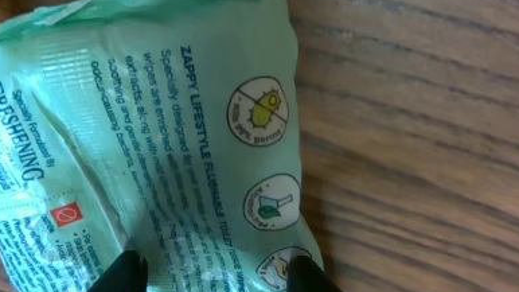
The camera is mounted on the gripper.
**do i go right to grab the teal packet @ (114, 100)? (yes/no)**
no

